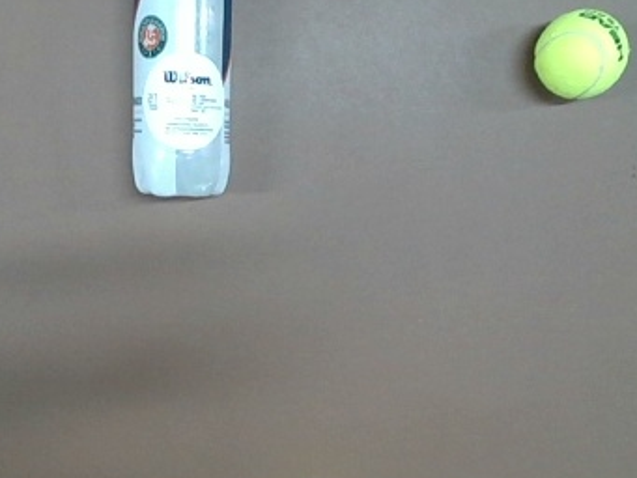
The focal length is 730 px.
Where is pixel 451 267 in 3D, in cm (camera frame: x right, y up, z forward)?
(11.2, -2.5, 63.4)

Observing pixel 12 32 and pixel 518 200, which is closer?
pixel 12 32

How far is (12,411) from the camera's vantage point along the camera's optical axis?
61.1 cm

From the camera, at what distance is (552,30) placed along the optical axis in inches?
22.65

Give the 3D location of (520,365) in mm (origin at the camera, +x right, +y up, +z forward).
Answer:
(176, -112, 654)

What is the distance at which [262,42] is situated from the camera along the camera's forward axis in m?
0.590

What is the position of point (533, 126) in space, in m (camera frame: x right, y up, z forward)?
(0.176, 0.093, 0.622)

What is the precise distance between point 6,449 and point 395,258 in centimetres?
38.4

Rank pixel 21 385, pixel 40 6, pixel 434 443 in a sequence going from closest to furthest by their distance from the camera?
pixel 40 6, pixel 21 385, pixel 434 443

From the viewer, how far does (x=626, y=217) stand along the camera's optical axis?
643 mm

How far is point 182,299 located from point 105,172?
12.5 centimetres

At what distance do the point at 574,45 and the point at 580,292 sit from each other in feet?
0.694

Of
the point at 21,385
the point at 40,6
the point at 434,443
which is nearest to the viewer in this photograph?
the point at 40,6

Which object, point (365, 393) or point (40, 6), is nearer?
point (40, 6)

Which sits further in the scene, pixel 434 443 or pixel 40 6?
pixel 434 443

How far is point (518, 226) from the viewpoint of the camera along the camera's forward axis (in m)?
0.634

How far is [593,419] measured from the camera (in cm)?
67.0

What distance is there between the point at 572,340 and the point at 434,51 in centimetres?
27.9

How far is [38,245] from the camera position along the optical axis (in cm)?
59.3

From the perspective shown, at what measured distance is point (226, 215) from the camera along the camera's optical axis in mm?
607

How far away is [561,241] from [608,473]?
22.3 cm

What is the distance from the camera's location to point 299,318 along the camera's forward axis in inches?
24.68

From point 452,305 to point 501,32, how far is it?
0.229m
